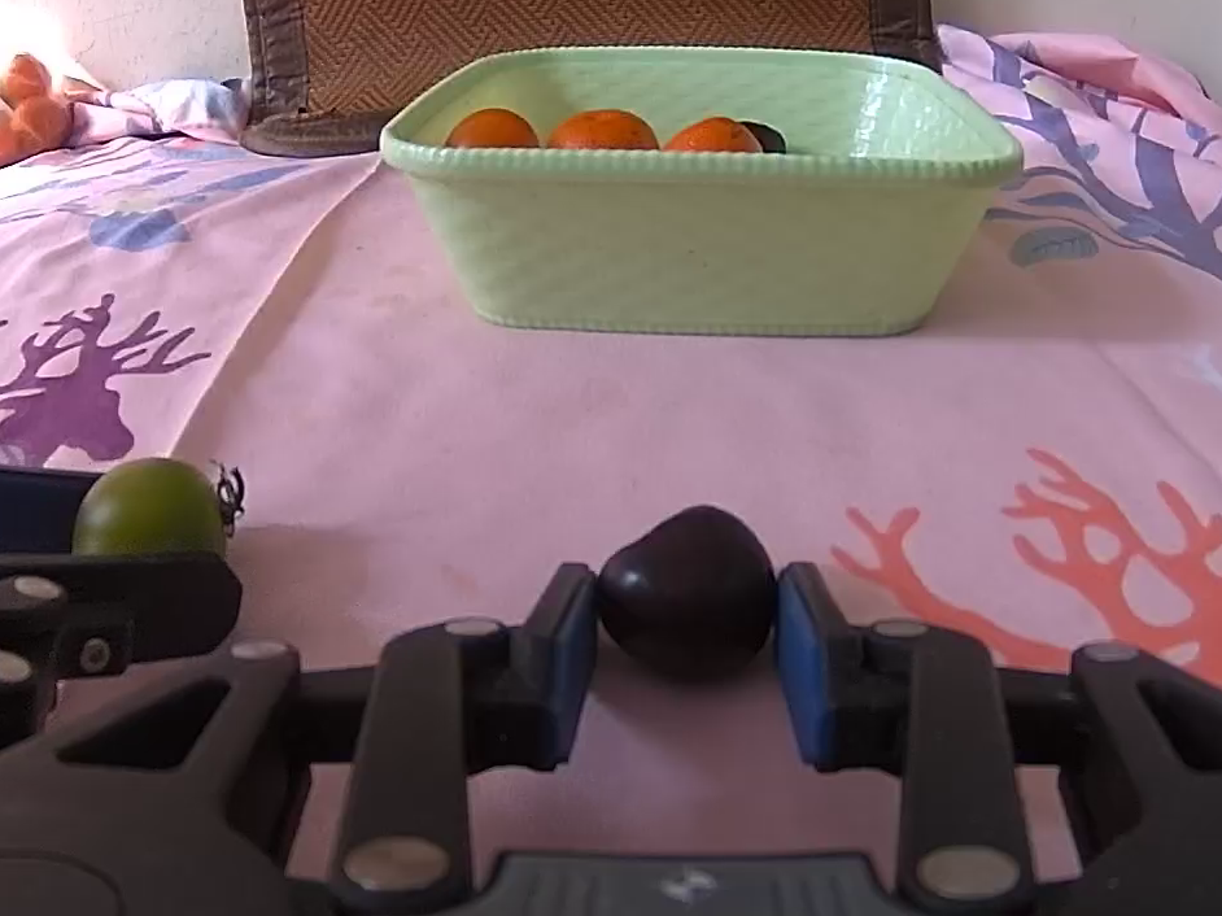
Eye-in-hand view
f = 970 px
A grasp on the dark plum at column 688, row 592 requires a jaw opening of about 0.026 m.
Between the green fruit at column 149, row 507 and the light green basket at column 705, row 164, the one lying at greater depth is the light green basket.
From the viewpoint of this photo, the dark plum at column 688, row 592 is 0.135 m away.
